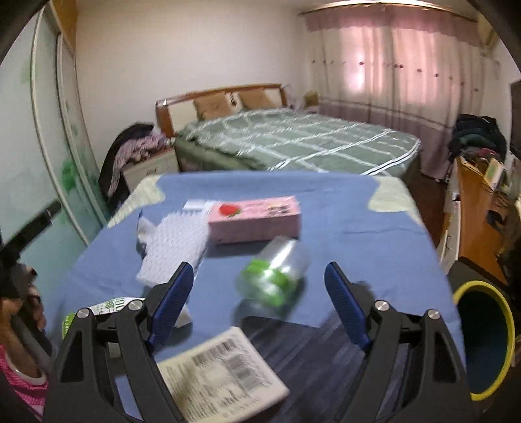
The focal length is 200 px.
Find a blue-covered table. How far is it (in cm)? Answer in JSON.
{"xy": [358, 221], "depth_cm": 28.0}
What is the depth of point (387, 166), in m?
0.880
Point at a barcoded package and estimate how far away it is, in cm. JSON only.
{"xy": [225, 374], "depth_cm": 11.3}
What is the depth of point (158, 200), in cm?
39.5
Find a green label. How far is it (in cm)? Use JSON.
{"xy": [275, 272], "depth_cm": 17.3}
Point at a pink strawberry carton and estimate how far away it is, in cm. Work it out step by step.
Pixel: (256, 221)
Edges: (208, 224), (301, 216)
Apparent size = √((301 - 208)² + (224 - 216)²) = 93 px
True size ≈ 12.0 cm
Depth = focal length · true size / apparent size = 200 · 12.0 / 93 = 25.8 cm
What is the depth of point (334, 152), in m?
1.073
